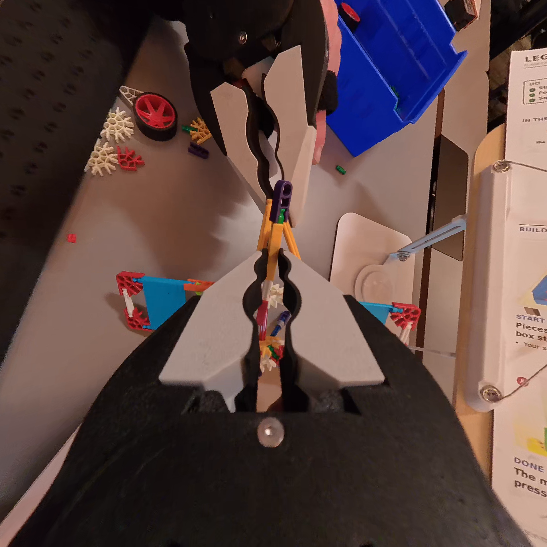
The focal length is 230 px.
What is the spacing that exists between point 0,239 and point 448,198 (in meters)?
0.655

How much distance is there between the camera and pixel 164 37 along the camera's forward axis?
10.92 inches

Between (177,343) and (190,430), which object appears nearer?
(190,430)

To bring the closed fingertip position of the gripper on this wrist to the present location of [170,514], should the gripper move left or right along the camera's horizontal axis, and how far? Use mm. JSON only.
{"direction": "left", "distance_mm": 18}

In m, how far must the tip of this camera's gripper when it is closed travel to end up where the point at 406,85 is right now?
0.478

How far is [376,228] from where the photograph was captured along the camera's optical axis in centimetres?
37.7

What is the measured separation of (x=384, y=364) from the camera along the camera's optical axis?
0.224ft

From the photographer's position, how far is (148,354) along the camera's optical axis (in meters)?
0.070

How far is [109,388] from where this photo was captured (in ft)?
0.203

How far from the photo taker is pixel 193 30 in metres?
0.142

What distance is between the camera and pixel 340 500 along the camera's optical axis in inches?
1.59

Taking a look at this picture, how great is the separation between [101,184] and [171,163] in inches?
2.96

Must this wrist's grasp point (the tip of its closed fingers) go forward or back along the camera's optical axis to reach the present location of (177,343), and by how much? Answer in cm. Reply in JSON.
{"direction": "back", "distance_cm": 7.9}

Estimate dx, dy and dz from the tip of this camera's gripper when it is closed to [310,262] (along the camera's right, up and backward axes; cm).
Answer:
(5.1, 0.0, -17.3)

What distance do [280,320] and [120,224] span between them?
0.198m

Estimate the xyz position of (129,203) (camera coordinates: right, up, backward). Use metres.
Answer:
(-0.154, 0.075, -0.245)

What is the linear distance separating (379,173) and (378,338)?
0.404 m

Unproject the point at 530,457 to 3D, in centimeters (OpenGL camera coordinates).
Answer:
(17.9, -12.8, -15.9)

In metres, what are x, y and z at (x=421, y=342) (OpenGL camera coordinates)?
(0.254, -0.119, -0.394)

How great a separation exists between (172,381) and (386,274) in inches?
14.48

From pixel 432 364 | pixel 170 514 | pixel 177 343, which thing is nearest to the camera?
pixel 170 514

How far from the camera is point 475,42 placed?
582mm

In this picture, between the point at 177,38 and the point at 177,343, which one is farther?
the point at 177,38

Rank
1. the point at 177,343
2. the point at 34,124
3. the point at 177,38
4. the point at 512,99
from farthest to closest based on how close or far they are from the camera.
the point at 177,38 > the point at 512,99 > the point at 34,124 > the point at 177,343

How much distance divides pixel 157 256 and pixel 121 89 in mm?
186

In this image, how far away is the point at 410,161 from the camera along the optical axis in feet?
1.422
